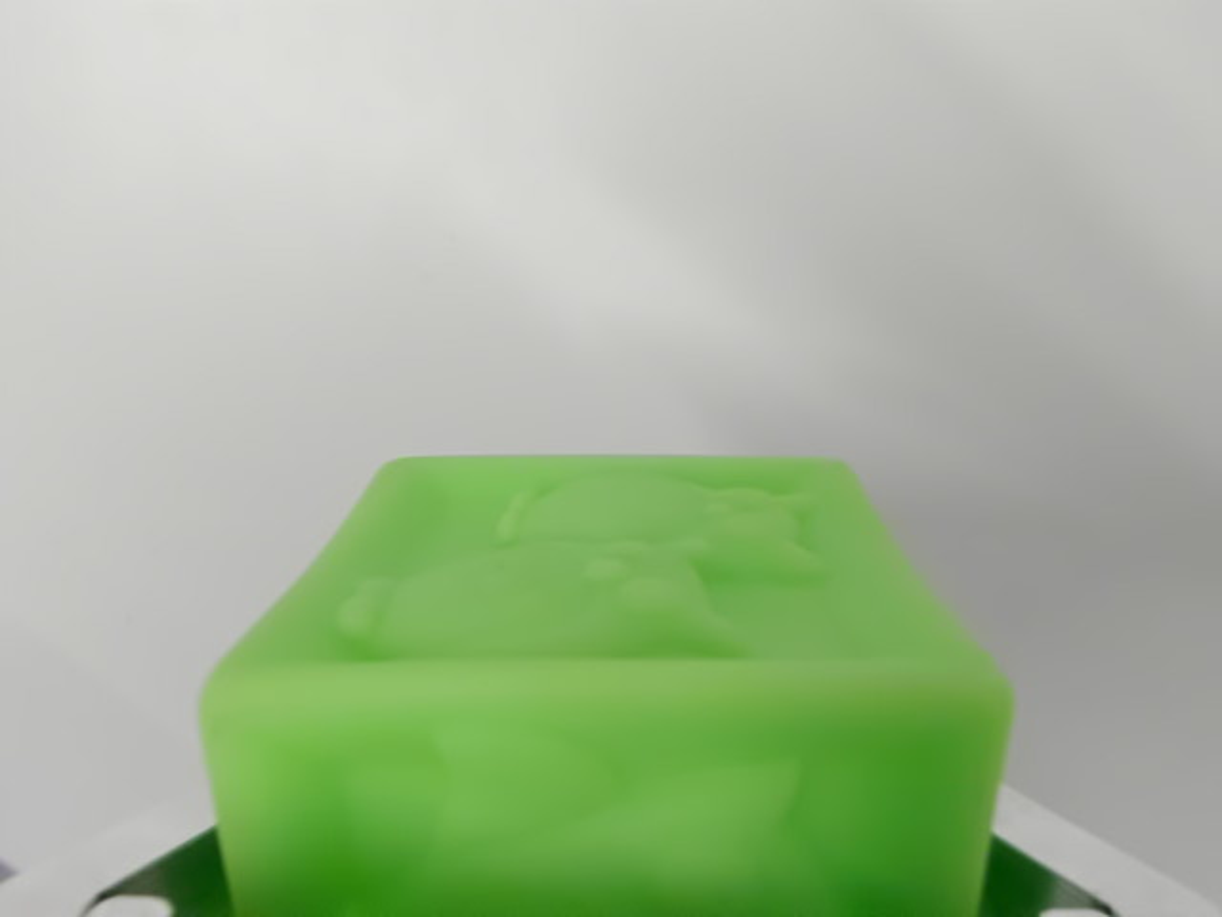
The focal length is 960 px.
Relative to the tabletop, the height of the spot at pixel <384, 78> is 0 cm.
